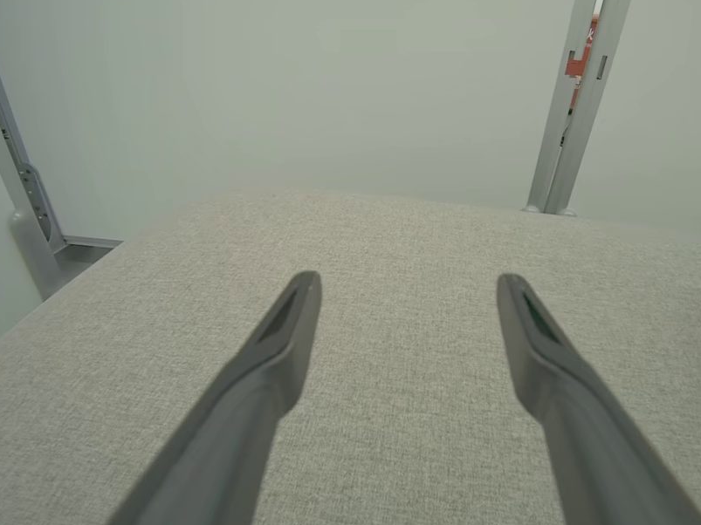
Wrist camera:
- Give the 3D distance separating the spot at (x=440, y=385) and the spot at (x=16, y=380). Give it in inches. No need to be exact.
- 10in
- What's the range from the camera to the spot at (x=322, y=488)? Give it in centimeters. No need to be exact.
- 20cm
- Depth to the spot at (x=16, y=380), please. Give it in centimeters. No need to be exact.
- 26cm
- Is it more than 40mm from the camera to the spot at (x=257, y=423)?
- yes
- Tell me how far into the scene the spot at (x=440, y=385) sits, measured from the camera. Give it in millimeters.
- 237mm
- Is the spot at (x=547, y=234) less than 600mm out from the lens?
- yes
